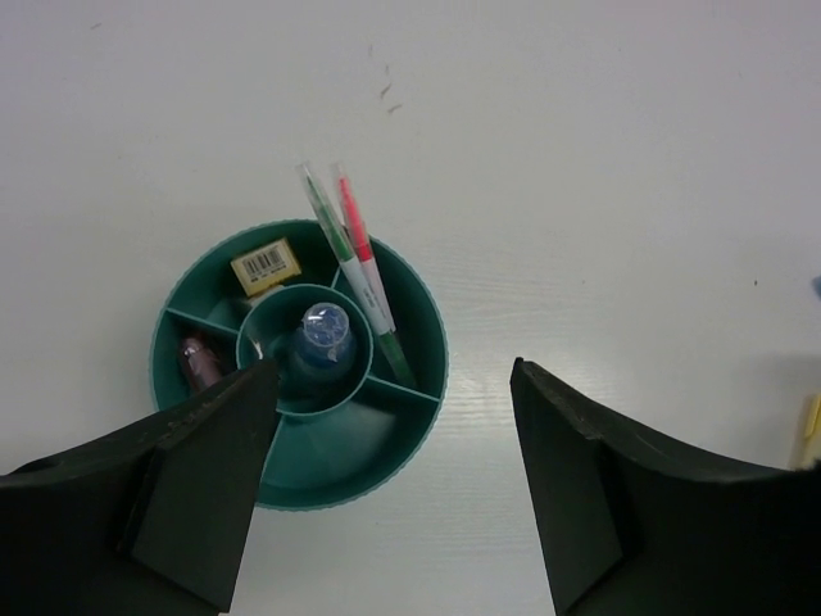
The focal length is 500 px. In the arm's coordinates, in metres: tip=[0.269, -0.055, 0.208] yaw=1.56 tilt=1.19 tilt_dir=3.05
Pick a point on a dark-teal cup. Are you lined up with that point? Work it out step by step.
Dark-teal cup: at (326, 449)
Spot straight below the gripper: (343, 424)
Offset right in the picture ≈ -0.010 m
Offset up in the picture ≈ -0.016 m
Picture right, in the arm's axes = (cos(yaw), sin(yaw)) = (cos(1.56), sin(1.56)) = (0.011, 1.000)
Picture up, in the arm's axes = (-sin(yaw), cos(yaw)) = (-1.000, 0.011)
Move = offset right * picture right + offset up * picture up = -0.010 * (0.011, 1.000) + (-0.016) * (-1.000, 0.011) = (0.016, -0.010) m
Goal = tip + move = (0.269, -0.055) + (0.016, -0.010) = (0.285, -0.065) m
Distance to move = sqrt(0.016^2 + (-0.010)^2) = 0.019 m
Lined up (within 0.02 m)? 0.019 < 0.02, so yes
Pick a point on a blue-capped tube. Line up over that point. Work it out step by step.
Blue-capped tube: at (321, 338)
Spot straight below the gripper: (343, 424)
Offset right in the picture ≈ -0.020 m
Offset up in the picture ≈ 0.022 m
Picture right, in the arm's axes = (cos(yaw), sin(yaw)) = (cos(1.56), sin(1.56)) = (0.011, 1.000)
Picture up, in the arm's axes = (-sin(yaw), cos(yaw)) = (-1.000, 0.011)
Move = offset right * picture right + offset up * picture up = -0.020 * (0.011, 1.000) + 0.022 * (-1.000, 0.011) = (-0.022, -0.020) m
Goal = tip + move = (0.269, -0.055) + (-0.022, -0.020) = (0.247, -0.075) m
Distance to move = sqrt((-0.022)^2 + (-0.020)^2) = 0.030 m
Already lined up (within 0.02 m)? 0.030 >= 0.02, so no
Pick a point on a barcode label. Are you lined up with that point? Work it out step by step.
Barcode label: at (266, 266)
Spot straight below the gripper: (343, 424)
Offset right in the picture ≈ -0.051 m
Offset up in the picture ≈ 0.081 m
Picture right, in the arm's axes = (cos(yaw), sin(yaw)) = (cos(1.56), sin(1.56)) = (0.011, 1.000)
Picture up, in the arm's axes = (-sin(yaw), cos(yaw)) = (-1.000, 0.011)
Move = offset right * picture right + offset up * picture up = -0.051 * (0.011, 1.000) + 0.081 * (-1.000, 0.011) = (-0.082, -0.050) m
Goal = tip + move = (0.269, -0.055) + (-0.082, -0.050) = (0.187, -0.105) m
Distance to move = sqrt((-0.082)^2 + (-0.050)^2) = 0.096 m
Lined up (within 0.02 m)? 0.096 >= 0.02, so no
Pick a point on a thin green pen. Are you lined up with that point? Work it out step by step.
Thin green pen: at (331, 238)
Spot straight below the gripper: (343, 424)
Offset right in the picture ≈ -0.016 m
Offset up in the picture ≈ 0.088 m
Picture right, in the arm's axes = (cos(yaw), sin(yaw)) = (cos(1.56), sin(1.56)) = (0.011, 1.000)
Picture up, in the arm's axes = (-sin(yaw), cos(yaw)) = (-1.000, 0.011)
Move = offset right * picture right + offset up * picture up = -0.016 * (0.011, 1.000) + 0.088 * (-1.000, 0.011) = (-0.088, -0.015) m
Goal = tip + move = (0.269, -0.055) + (-0.088, -0.015) = (0.181, -0.070) m
Distance to move = sqrt((-0.088)^2 + (-0.015)^2) = 0.089 m
Lined up (within 0.02 m)? 0.089 >= 0.02, so no
